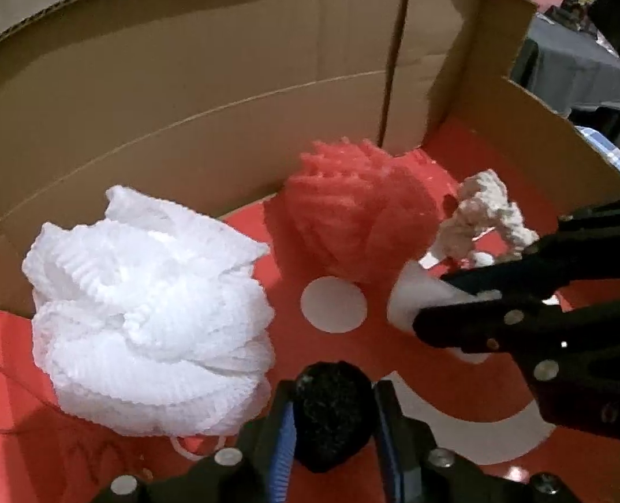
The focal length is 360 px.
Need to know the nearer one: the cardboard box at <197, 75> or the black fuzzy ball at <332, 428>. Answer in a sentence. Between the black fuzzy ball at <332, 428> and the cardboard box at <197, 75>, the nearer to the camera turns out to be the black fuzzy ball.
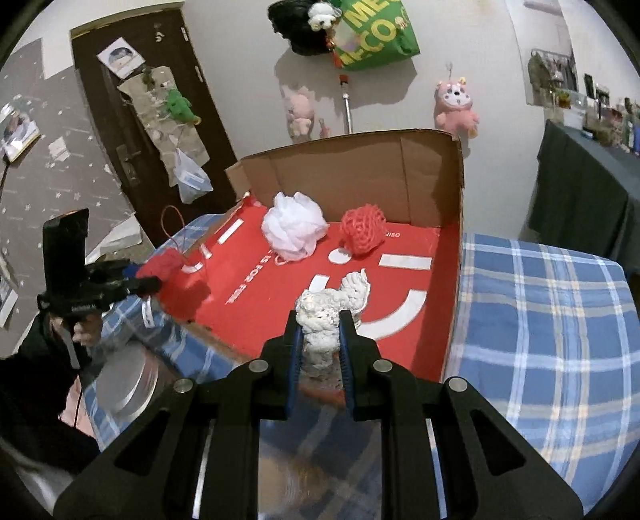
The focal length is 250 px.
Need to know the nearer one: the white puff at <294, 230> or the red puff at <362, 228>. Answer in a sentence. Between the red puff at <362, 228> and the white puff at <294, 230>, the nearer to the camera turns out to be the red puff.
